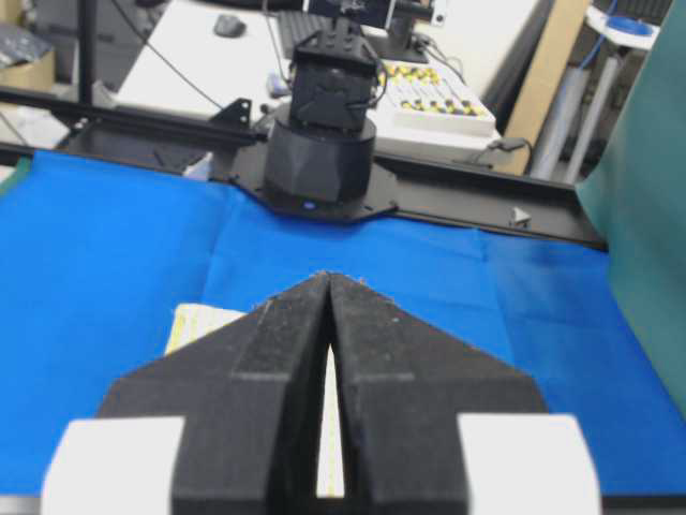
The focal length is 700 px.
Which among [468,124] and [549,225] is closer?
[549,225]

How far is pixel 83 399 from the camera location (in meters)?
0.487

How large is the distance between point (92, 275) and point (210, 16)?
97.9 cm

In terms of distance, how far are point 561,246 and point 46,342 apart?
542 mm

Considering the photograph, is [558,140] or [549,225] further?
[558,140]

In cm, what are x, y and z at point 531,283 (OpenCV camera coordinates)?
(19.5, 1.7, 70.6)

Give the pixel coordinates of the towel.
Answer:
(198, 325)

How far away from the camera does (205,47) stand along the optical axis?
4.098ft

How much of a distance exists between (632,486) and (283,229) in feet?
1.320

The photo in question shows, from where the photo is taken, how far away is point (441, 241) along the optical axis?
0.752 metres

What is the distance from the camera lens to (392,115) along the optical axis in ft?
3.478

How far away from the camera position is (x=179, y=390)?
81mm

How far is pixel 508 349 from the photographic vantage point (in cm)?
61.0

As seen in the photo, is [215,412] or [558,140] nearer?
[215,412]

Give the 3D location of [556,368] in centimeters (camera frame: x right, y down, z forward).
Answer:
(18.8, 8.7, 59.9)

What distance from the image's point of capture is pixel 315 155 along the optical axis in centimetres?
71.6

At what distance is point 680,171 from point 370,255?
0.956 ft

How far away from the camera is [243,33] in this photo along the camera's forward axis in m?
1.354
